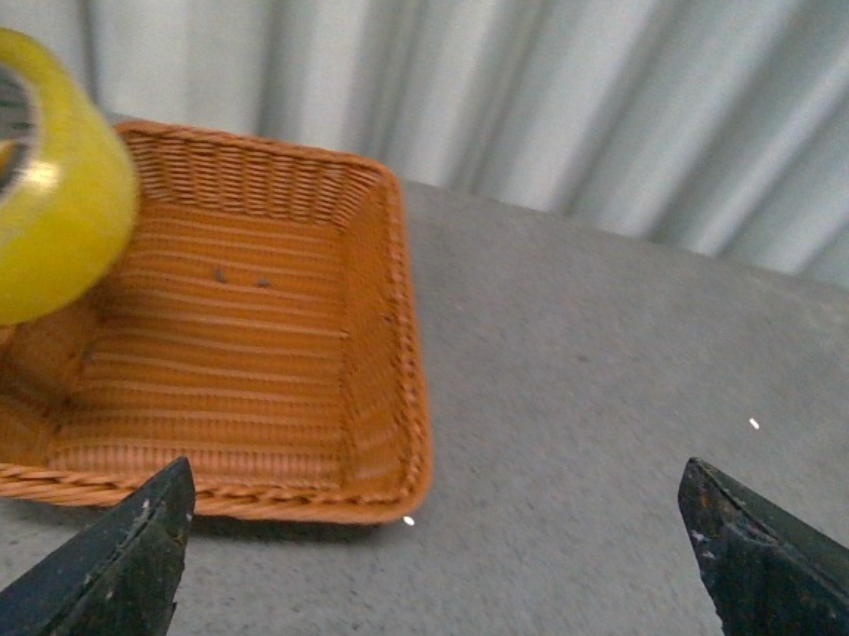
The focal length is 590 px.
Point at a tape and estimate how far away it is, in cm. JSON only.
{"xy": [3, 266], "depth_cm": 21.1}
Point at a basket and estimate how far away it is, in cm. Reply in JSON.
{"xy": [247, 341], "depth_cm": 41.3}
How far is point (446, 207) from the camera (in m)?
0.645
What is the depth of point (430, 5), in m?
0.563
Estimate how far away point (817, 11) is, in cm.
54.0
